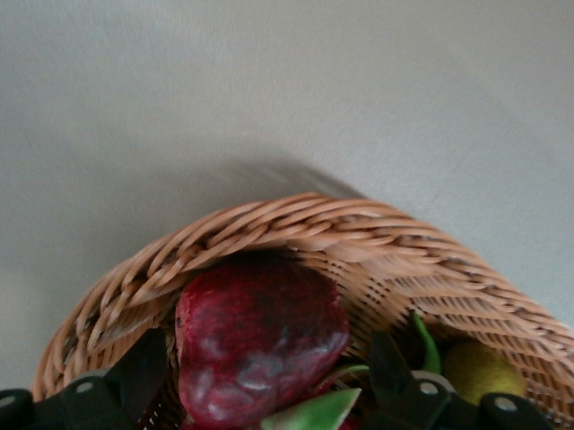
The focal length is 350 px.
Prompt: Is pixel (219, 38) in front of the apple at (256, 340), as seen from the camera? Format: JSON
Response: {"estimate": false}

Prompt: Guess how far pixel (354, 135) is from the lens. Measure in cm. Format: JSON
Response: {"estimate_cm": 19.2}

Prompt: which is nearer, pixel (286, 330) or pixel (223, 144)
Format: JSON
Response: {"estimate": "pixel (286, 330)"}

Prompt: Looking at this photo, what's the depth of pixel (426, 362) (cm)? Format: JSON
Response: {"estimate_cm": 20.2}

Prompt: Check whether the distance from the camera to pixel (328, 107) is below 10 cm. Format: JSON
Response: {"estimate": false}

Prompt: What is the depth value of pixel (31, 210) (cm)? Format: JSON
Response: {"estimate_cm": 17.9}

